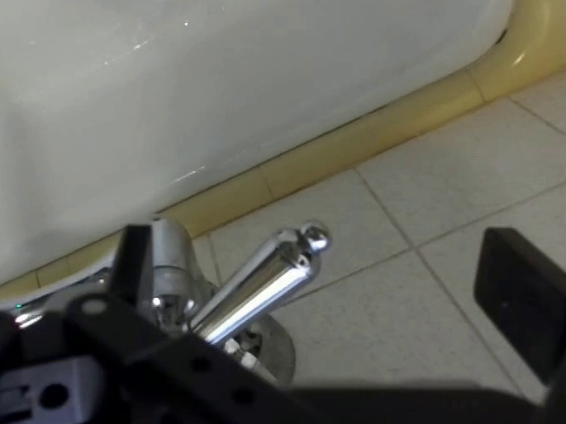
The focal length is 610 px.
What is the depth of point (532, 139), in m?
0.361
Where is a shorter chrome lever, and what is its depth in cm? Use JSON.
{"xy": [257, 289], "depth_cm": 20.4}
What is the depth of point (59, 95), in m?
0.543
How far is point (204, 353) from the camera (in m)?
0.094
